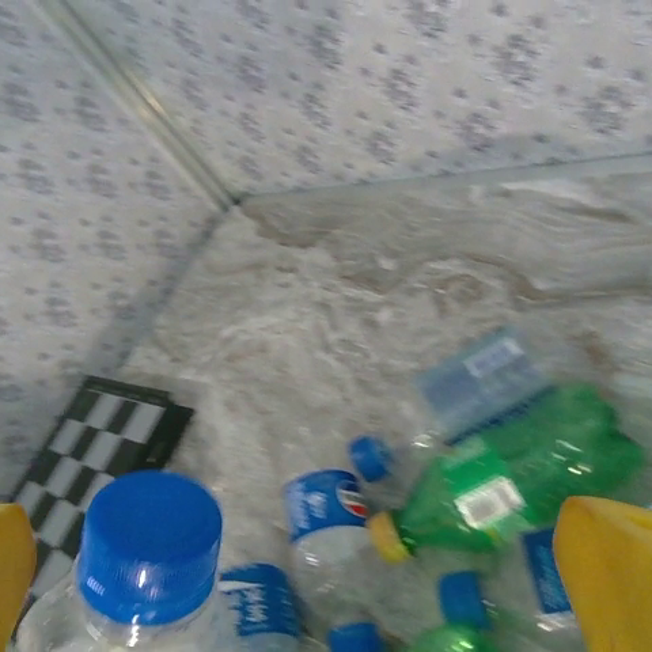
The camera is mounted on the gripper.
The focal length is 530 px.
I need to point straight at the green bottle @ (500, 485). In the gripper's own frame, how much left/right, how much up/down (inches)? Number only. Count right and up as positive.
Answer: (5, -5)
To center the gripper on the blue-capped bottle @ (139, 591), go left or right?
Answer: left
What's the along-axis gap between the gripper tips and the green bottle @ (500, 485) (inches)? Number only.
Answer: 6
